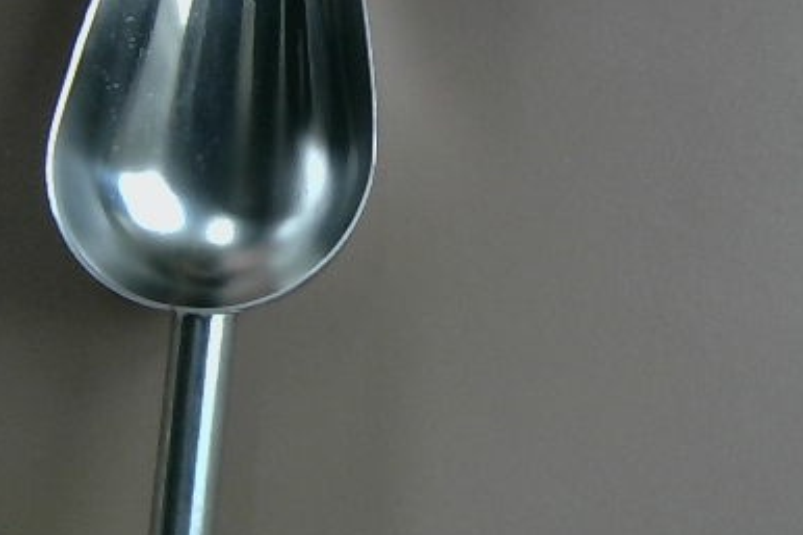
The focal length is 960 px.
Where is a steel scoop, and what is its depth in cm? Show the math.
Position in the image: (211, 153)
Edge pixels: (51, 203), (304, 279)
Apparent size = sqrt((304 - 51)^2 + (279 - 203)^2) = 264 px
True size: about 7.7 cm
Distance from the camera = focal length * true size / apparent size = 960 * 7.7 / 264 = 28.0 cm
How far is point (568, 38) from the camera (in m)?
0.326
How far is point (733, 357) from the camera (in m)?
0.330
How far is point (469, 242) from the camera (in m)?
0.328
